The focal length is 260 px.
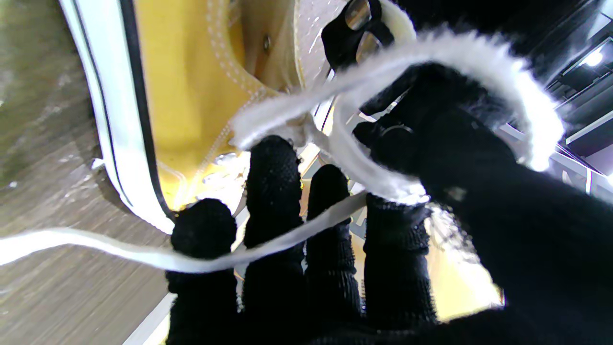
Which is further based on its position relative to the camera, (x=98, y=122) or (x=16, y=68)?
(x=98, y=122)

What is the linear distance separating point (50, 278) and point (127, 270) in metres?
0.095

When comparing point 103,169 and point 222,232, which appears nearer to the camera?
point 222,232

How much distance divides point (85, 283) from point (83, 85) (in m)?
0.160

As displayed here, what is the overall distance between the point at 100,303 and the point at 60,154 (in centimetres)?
18.5

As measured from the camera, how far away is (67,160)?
0.371ft

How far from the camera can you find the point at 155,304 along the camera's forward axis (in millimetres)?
368

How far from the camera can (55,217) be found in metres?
0.127

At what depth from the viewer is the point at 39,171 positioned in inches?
4.13

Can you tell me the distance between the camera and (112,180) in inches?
5.51

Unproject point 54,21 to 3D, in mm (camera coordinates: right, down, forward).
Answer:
(-78, -48, 80)

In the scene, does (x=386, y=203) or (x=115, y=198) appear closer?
(x=386, y=203)

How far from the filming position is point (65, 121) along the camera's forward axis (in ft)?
0.335

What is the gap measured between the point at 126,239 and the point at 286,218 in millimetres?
170

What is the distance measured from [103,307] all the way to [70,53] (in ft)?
0.784

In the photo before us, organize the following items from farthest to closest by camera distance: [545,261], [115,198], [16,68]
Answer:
1. [115,198]
2. [16,68]
3. [545,261]

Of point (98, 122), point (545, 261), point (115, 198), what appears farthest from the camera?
point (115, 198)

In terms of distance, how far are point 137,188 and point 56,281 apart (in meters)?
0.087

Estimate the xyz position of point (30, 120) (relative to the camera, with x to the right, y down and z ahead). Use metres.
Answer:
(-0.096, -0.020, 0.090)

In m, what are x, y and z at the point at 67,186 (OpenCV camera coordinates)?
(-0.111, 0.004, 0.122)

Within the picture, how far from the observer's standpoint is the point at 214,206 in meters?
0.089

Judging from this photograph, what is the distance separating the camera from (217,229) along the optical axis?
0.087 m

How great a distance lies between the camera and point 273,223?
0.097m
